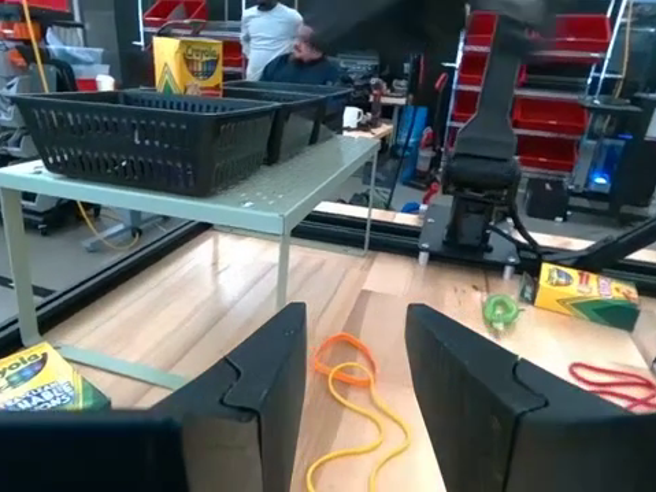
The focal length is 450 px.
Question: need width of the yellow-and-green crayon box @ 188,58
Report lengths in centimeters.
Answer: Around 6.0 centimeters across.

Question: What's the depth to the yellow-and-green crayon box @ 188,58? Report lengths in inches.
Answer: Depth: 15.1 inches.

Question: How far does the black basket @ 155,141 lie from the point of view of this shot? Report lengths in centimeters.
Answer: That's 26.8 centimeters.

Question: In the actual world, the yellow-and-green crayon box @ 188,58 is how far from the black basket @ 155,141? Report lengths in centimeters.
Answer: 15.4 centimeters

